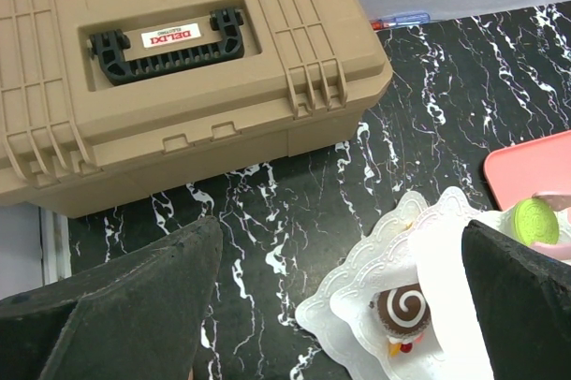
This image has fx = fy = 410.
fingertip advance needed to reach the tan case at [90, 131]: 19 centimetres
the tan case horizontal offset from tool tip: left by 23 centimetres
